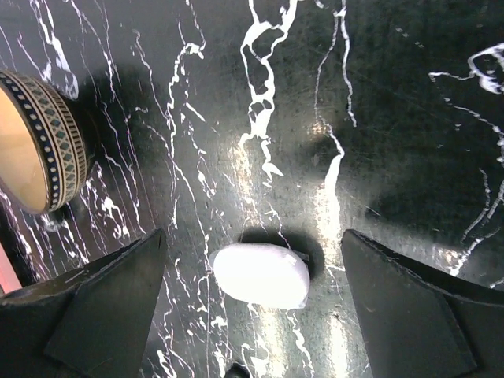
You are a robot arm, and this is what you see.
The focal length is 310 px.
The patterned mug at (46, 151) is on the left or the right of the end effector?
left

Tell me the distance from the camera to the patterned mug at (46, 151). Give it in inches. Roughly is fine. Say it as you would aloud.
eight inches

